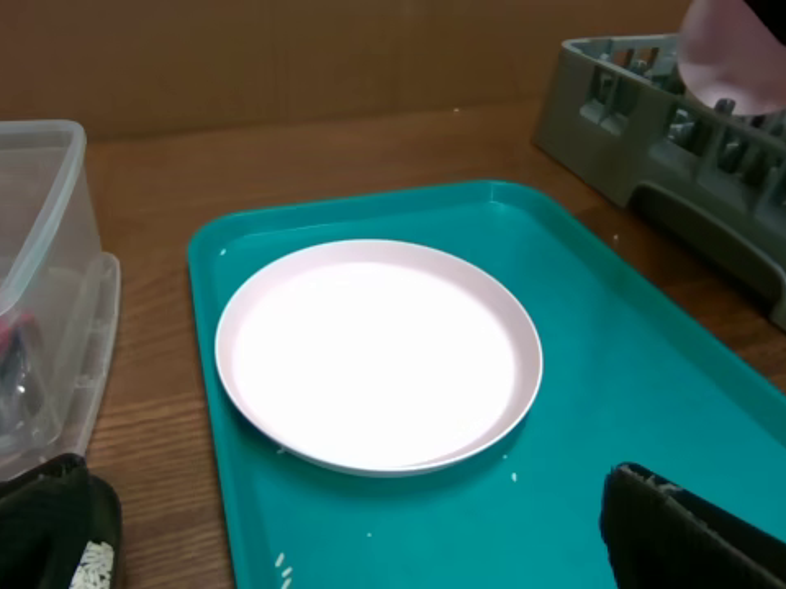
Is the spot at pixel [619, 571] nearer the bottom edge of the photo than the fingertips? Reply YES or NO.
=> YES
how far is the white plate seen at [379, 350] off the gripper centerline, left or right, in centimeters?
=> right: 1.8 centimeters
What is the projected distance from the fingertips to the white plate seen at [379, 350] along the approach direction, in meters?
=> 0.203 meters
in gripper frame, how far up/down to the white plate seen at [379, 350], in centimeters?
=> down: 9.9 centimeters
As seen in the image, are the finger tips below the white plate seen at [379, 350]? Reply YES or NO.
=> YES
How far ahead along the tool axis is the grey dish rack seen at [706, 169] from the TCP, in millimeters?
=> 338 millimeters
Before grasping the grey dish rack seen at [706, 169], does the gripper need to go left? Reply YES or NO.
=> NO
